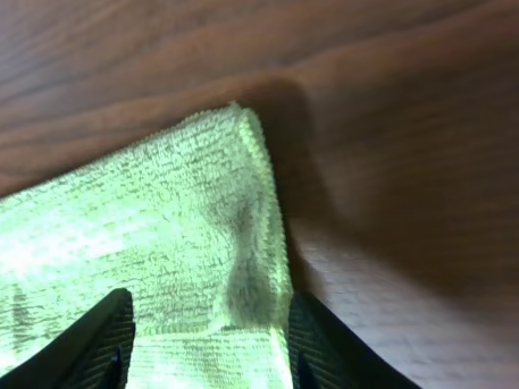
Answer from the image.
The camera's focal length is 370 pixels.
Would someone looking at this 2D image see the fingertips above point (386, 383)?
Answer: Yes.
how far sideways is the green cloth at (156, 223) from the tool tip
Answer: Left by 2 cm.
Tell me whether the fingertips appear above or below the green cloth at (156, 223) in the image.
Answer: Below.
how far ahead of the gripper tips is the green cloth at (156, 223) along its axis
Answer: 5 cm.
